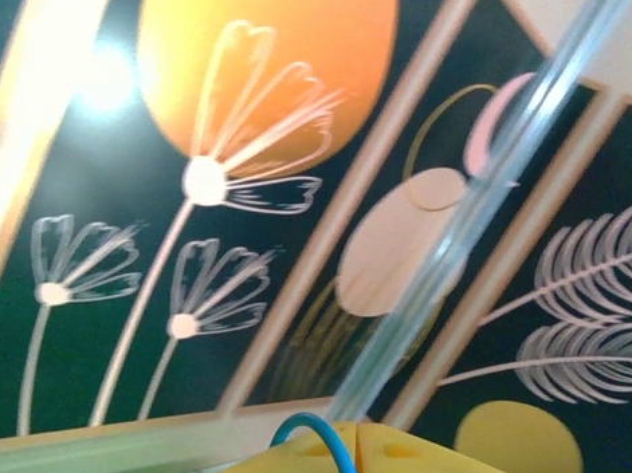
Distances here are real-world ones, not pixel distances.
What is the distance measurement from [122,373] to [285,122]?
1.001ft

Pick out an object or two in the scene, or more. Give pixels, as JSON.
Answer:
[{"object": "thin blue cable", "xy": [348, 468]}]

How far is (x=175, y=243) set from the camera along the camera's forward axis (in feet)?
1.66

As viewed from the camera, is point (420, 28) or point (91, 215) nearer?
point (91, 215)

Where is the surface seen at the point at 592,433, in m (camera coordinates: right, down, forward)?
(0.359, 0.256, 0.658)

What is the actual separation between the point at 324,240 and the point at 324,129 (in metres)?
0.15

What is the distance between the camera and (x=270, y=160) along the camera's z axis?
524mm

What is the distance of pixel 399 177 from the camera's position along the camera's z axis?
66.8cm

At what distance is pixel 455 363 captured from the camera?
79.5 cm

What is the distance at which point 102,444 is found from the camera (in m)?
0.59

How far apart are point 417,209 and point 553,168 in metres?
0.20

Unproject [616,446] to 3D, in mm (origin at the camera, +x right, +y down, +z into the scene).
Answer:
(380, 266, 638)

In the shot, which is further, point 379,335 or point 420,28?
point 379,335

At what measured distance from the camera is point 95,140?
0.41 m

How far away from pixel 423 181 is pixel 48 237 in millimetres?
456

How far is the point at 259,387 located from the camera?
72.3 cm

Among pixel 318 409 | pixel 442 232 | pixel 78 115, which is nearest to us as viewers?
pixel 78 115

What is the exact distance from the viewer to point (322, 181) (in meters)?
0.59
